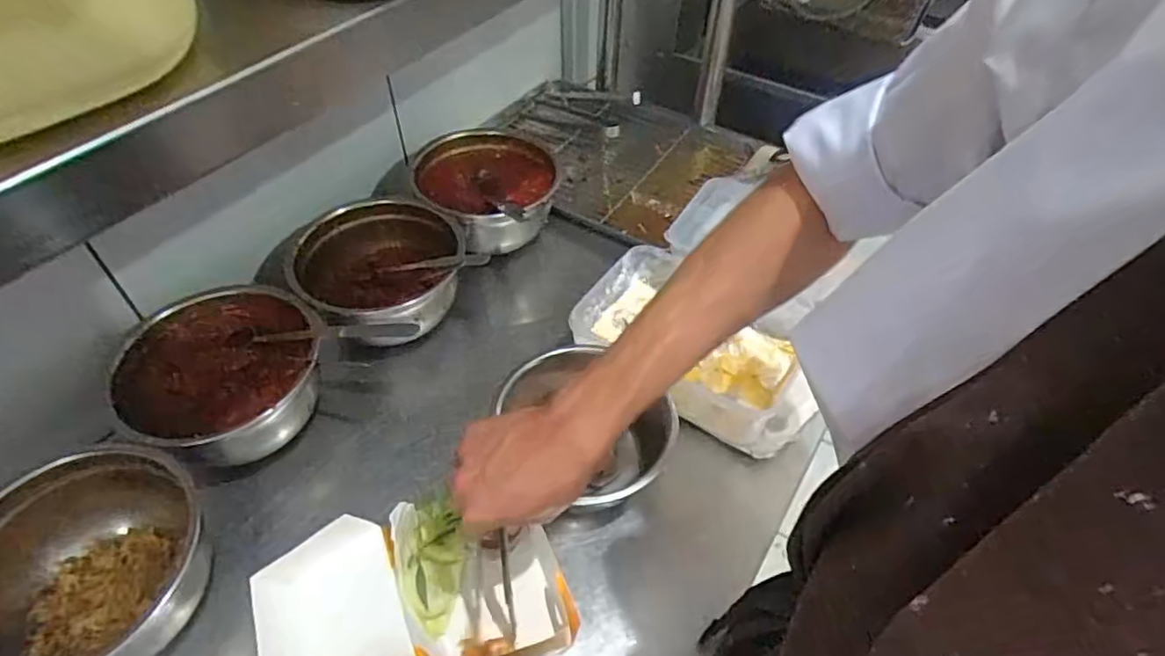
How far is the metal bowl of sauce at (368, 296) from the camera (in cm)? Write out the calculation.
Endpoints: (282, 271), (458, 271)
Actual size ≈ 20.7 cm
Size in the image = 458 − 282 = 176 px
Focal length ≈ 640 px
Depth = focal length × actual size / size in the image = 640 × 20.7 / 176 = 75.3 cm
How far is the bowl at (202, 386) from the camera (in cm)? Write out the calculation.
Endpoints: (107, 379), (319, 379)
Actual size ≈ 21.6 cm
Size in the image = 319 − 107 = 212 px
Depth = focal length × actual size / size in the image = 640 × 21.6 / 212 = 65.2 cm
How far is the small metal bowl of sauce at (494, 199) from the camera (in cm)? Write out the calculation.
Endpoints: (410, 178), (561, 178)
Actual size ≈ 20.2 cm
Size in the image = 561 − 410 = 151 px
Depth = focal length × actual size / size in the image = 640 × 20.2 / 151 = 85.6 cm
